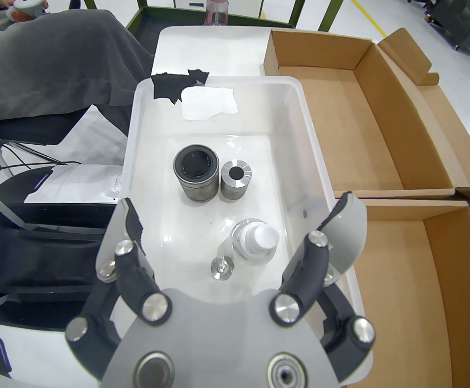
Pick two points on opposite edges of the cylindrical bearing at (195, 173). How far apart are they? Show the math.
Actual size ~ 4.8 cm
Edges: (175, 173), (218, 173)
Size in pixels = 218 - 175 = 43 px
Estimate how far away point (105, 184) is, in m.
0.49
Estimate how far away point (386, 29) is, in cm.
173.2
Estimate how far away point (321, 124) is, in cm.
31.4
